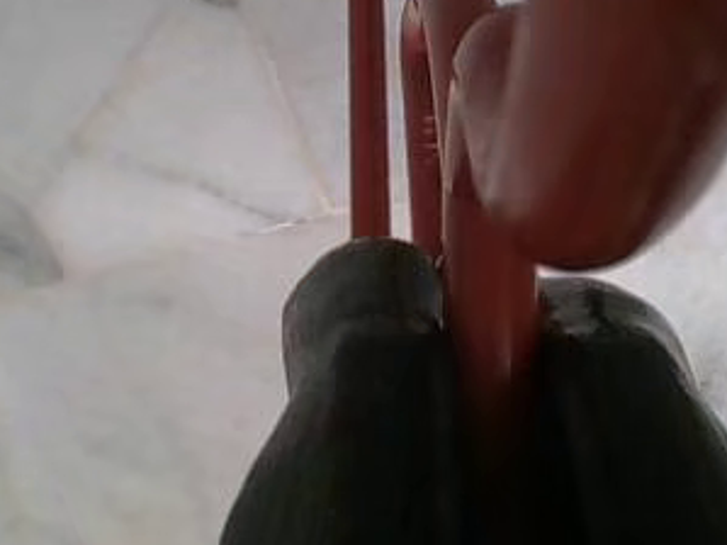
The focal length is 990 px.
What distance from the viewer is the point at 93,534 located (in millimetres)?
846

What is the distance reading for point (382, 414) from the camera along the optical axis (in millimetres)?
67

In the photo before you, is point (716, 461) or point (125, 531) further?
point (125, 531)

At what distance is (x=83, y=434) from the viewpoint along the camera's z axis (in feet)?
2.606

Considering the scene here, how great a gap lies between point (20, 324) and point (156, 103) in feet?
0.723

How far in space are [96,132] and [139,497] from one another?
1.043 feet

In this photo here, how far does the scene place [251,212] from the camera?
675mm

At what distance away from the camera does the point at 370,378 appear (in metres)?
0.069

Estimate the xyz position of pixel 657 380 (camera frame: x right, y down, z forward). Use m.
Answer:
(0.021, 0.008, 0.072)

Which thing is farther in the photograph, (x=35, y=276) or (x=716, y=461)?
(x=35, y=276)

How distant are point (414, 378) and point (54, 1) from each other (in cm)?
61.5

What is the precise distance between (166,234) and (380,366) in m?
0.638

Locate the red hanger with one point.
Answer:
[436,100]

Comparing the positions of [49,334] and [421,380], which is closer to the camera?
[421,380]

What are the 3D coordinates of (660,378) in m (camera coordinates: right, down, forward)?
(0.022, 0.008, 0.072)

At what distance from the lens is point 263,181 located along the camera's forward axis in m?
0.661

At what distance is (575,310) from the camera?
7.9 centimetres

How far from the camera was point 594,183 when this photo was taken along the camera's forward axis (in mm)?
78
